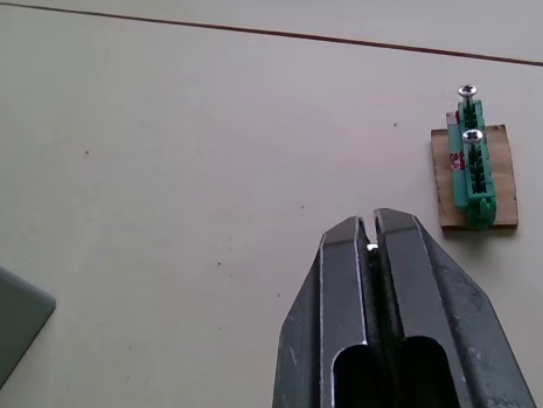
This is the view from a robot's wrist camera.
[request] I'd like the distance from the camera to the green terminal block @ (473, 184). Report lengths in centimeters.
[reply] 14.7 centimeters
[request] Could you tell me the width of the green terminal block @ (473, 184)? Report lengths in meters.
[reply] 0.013 meters
